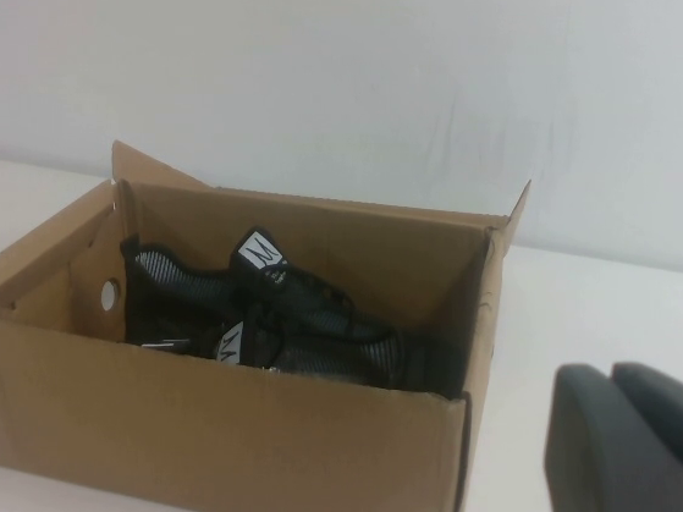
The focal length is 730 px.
Distance of the white wall @ x=368, y=76 relative to the box @ x=210, y=430?
Approx. 47.8cm
is the white wall @ x=368, y=76 behind the box @ x=210, y=430 depth-wise
Yes
Is the spot at pixel x=165, y=491 less than 79cm away from where the picture was taken?
Yes
Distance from camera: which is greater, the spot at pixel x=522, y=132 or the spot at pixel x=198, y=439?
The spot at pixel x=522, y=132
What's the distance to the spot at pixel x=73, y=42 from the camera position?
Approx. 89.0cm
